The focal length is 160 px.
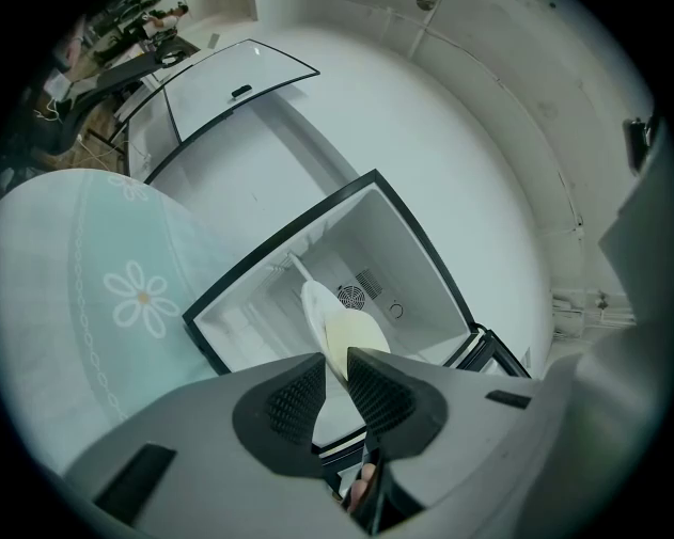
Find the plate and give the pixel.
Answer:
(344, 334)

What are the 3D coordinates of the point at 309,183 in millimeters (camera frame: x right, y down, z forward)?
(-162, -504, 867)

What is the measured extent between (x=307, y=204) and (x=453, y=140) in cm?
120.6

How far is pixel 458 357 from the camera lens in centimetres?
26.2

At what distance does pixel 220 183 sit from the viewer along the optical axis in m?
0.817

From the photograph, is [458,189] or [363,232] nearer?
[363,232]

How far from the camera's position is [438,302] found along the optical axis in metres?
0.309

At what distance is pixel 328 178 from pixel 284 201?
288 mm

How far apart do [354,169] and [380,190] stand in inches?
24.65

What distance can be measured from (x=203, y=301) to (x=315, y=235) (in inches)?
9.18

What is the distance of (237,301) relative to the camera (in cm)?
32.2

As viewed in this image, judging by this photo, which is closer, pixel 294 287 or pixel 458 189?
pixel 294 287

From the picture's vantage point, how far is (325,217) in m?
0.248

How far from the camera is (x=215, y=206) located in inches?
31.70

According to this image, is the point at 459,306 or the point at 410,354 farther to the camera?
the point at 410,354

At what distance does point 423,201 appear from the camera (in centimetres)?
79.8

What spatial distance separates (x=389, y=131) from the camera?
79.0 centimetres

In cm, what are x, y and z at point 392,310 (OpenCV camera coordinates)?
(16.6, 12.2, 45.9)
